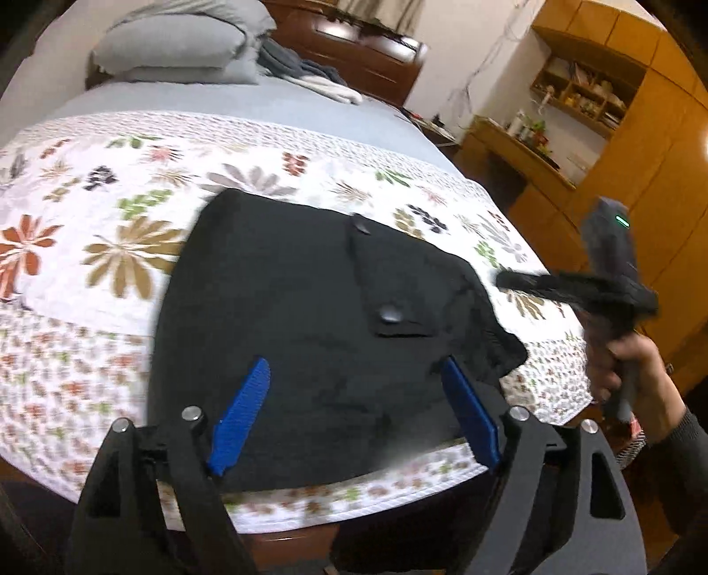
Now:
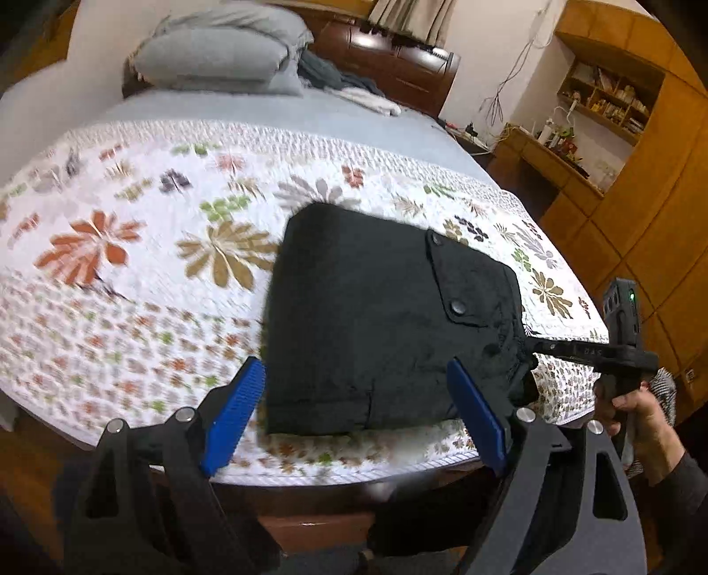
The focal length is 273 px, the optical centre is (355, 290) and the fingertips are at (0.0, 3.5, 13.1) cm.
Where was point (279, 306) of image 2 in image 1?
[169, 320]
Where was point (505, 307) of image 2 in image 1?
[461, 310]
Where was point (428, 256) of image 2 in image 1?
[349, 250]
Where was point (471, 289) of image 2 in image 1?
[411, 290]
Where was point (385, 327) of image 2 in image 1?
[286, 347]
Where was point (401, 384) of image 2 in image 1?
[295, 430]
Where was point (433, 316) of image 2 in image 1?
[352, 329]
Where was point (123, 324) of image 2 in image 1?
[29, 343]
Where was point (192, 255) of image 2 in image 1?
[97, 260]
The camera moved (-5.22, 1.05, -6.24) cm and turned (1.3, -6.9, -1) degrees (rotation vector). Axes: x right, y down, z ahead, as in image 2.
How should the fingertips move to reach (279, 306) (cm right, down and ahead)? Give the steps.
Match in image 1: (169, 320)
Lens distortion: too large to triangulate
Depth ~ 23.7 cm
Right of the camera ~ -6.8 cm
Down from the camera ~ 1.4 cm
From the fingertips = (right, down, depth) - fingertips = (-6.8, 1.4, 23.7) - (0.0, 3.5, 13.1) = (-6.8, -2.1, 10.6) cm
Between the fingers? no
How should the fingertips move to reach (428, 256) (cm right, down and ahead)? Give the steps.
Match in image 1: (349, 250)
Lens distortion: small
Corrected for the turn = (349, 250) rotated by (-1.3, 6.9, 1) degrees = (383, 256)
Disparity in x = 383 - 428 = -45 px
Pixels from centre = 383 - 355 = 28 px
Depth = (focal length * move right - pixels from centre * move ahead) / disparity = (273 * (-5.22) - 28 * (-6.24)) / (-45) = (-1425.06 - (-174.72)) / (-45) = -1250.34 / (-45) = 27.8 cm
Right of the camera ~ 7.6 cm
Down from the camera ~ -3.6 cm
From the fingertips = (right, down, depth) - fingertips = (7.6, -3.6, 27.8) - (0.0, 3.5, 13.1) = (7.6, -7.1, 14.7) cm
Between the fingers? no
